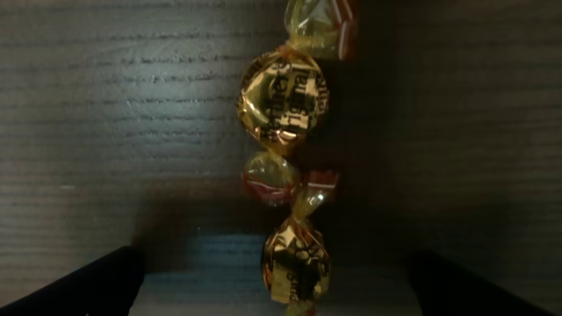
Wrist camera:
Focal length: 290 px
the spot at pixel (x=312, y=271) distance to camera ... 8.1 cm
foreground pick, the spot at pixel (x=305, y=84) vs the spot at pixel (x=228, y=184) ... The spot at pixel (x=305, y=84)
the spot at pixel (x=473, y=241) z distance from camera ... 9.3 cm
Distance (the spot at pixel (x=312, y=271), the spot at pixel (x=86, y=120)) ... 7.9 cm
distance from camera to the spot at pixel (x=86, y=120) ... 8.4 cm
